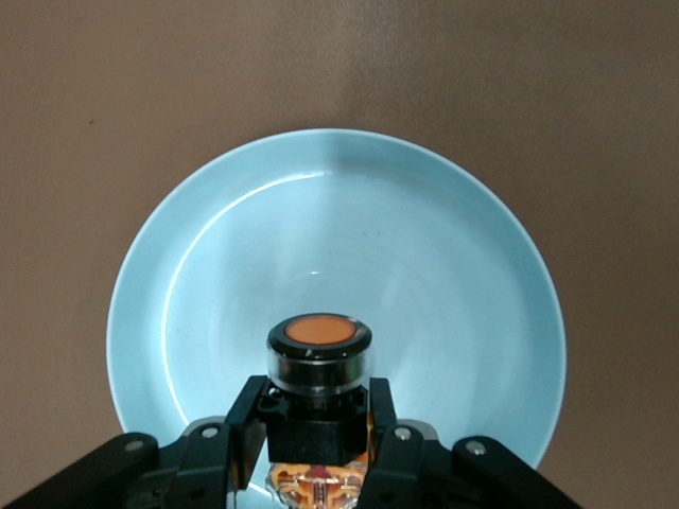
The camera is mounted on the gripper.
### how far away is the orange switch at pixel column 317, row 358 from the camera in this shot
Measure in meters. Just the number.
0.127

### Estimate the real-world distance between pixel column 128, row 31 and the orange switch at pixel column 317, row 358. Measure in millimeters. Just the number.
163

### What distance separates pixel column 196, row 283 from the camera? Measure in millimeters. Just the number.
177

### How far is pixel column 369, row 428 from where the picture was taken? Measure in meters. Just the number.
0.134

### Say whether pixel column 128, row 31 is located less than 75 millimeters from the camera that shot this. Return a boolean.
False

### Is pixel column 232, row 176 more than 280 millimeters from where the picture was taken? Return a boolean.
False

